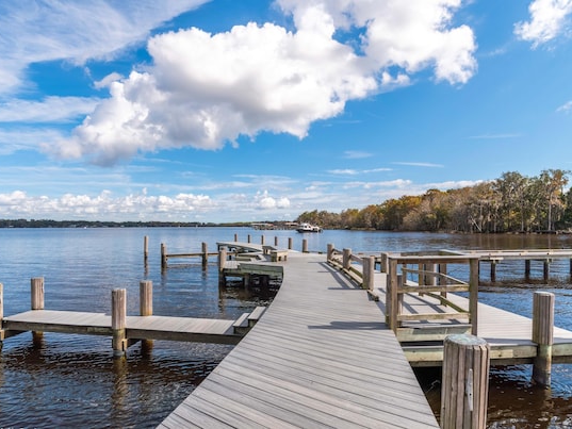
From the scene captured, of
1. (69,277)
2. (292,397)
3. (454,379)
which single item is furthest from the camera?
(69,277)

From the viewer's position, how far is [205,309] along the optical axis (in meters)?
16.3

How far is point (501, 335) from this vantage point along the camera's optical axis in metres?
7.92

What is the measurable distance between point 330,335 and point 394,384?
2186mm

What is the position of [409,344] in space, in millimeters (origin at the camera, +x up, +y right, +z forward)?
(-2551, 2410, 7340)

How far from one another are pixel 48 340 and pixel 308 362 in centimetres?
990

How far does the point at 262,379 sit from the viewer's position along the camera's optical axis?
16.6 ft

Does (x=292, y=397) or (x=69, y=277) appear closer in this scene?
(x=292, y=397)

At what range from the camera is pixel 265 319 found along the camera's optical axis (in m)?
8.08

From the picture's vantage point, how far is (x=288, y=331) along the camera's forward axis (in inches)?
285

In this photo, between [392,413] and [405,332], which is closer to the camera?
[392,413]

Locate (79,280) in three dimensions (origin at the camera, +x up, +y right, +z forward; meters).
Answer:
(-4.40, -13.67, 24.08)

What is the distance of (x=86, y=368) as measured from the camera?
9160mm

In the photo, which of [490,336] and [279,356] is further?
[490,336]

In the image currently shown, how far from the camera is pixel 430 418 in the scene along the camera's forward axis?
408cm

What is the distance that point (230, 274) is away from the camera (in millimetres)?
21166

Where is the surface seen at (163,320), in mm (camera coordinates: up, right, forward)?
(-2808, -3222, 9636)

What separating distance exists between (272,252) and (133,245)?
50.8 m

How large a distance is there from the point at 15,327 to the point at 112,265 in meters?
24.1

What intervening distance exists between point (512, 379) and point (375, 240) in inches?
2567

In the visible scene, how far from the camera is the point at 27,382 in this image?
8445mm

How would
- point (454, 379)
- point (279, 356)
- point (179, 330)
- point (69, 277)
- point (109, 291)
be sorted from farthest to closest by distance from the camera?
point (69, 277) → point (109, 291) → point (179, 330) → point (279, 356) → point (454, 379)

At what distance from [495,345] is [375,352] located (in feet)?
9.38
